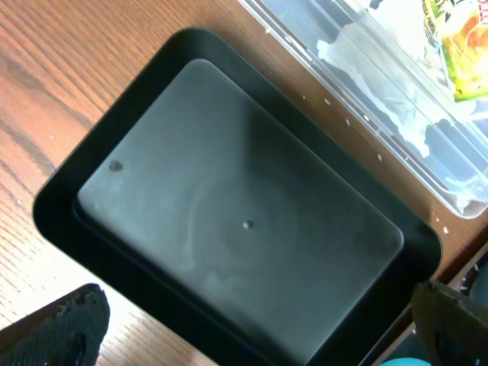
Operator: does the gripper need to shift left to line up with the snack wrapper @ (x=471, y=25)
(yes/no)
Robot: no
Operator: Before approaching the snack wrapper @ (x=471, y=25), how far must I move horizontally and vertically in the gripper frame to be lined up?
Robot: 15.7 centimeters to the right and 7.1 centimeters up
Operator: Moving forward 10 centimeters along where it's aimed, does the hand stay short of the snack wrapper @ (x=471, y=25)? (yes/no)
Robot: yes
